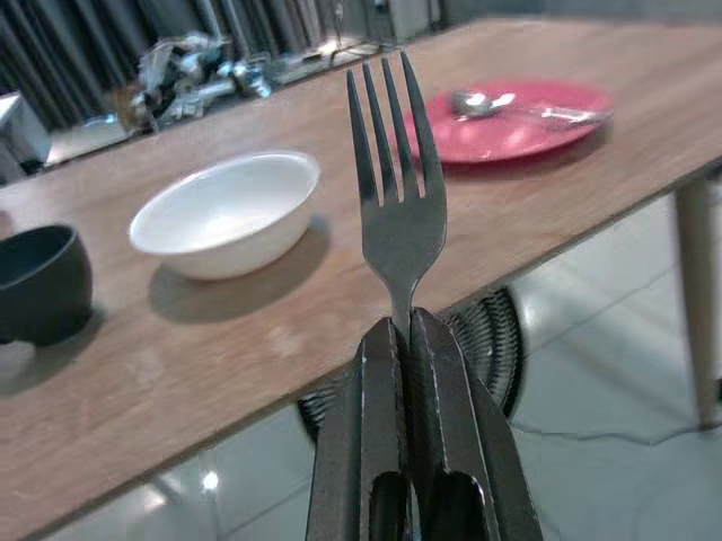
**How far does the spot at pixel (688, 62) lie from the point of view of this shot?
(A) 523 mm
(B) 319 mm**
(A) 523 mm

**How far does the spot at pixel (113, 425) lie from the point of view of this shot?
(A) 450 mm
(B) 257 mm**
(B) 257 mm

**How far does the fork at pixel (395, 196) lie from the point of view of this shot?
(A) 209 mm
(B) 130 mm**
(B) 130 mm

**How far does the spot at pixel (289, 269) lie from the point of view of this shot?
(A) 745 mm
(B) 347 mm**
(B) 347 mm

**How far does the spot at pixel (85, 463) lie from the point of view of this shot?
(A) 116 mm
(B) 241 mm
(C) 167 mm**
(B) 241 mm

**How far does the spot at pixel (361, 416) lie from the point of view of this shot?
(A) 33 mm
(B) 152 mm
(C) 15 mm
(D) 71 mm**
(D) 71 mm

